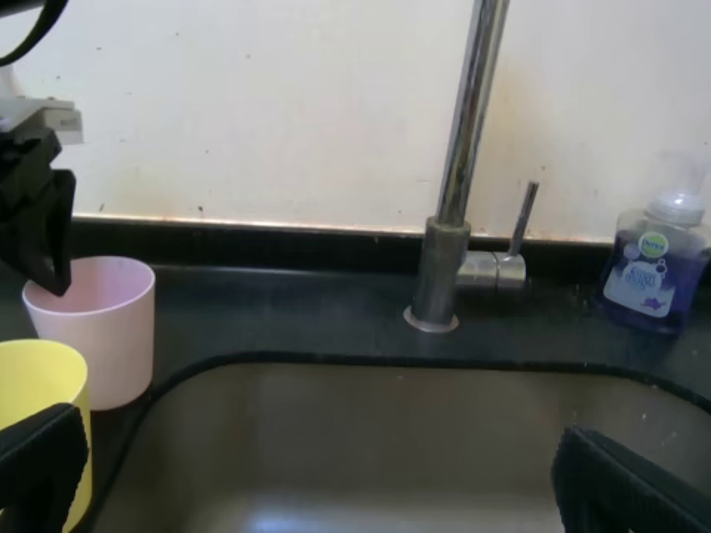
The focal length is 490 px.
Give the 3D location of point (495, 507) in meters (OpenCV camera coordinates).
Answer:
(0.133, 0.231, 0.471)

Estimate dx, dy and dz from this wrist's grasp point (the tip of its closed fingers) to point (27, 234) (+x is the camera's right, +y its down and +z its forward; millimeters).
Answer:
(-171, -53, 152)

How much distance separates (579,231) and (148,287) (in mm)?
453

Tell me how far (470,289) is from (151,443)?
0.926 feet

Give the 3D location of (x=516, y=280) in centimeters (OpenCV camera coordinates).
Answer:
(13.6, 1.2, 42.6)

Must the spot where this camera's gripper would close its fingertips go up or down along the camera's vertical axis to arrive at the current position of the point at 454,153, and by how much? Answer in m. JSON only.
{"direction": "up", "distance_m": 0.122}

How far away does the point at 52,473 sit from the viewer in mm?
81

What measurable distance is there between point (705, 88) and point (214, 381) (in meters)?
0.532

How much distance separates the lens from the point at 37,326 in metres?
0.279

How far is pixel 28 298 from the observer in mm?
277

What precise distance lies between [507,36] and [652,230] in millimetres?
218

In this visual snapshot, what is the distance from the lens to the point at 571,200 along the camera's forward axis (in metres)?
0.532

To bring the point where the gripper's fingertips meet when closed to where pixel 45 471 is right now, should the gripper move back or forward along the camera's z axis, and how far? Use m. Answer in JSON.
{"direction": "back", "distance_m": 0.018}

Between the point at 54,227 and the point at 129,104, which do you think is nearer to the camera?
the point at 54,227

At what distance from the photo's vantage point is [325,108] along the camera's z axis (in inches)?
18.31

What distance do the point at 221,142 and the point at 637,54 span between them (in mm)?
402

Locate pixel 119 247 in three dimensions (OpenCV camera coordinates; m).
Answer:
(-0.250, -0.020, 0.495)

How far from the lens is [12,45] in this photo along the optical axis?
413 mm

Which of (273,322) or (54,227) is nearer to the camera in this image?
(54,227)

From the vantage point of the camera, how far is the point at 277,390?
40.2 centimetres

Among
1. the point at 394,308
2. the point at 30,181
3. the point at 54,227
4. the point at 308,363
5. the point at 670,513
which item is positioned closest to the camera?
the point at 670,513

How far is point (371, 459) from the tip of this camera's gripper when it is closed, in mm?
374

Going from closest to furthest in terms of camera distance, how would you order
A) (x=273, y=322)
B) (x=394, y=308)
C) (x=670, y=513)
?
1. (x=670, y=513)
2. (x=273, y=322)
3. (x=394, y=308)

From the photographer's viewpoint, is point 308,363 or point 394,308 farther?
point 394,308

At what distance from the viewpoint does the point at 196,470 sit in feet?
1.287

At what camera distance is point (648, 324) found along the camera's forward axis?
18.58 inches

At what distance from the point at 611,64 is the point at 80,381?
0.511 meters
